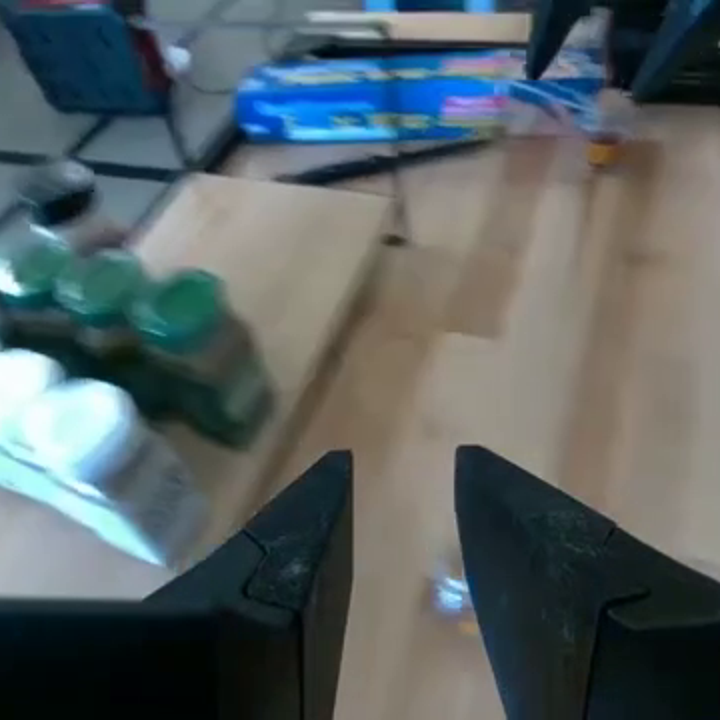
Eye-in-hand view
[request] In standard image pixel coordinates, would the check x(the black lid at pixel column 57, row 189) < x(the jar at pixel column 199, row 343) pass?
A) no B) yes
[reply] B) yes
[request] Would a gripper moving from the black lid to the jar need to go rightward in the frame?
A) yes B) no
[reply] A) yes
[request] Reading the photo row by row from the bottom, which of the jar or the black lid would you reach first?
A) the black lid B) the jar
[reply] B) the jar
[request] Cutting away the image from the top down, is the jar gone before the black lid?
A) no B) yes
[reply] A) no
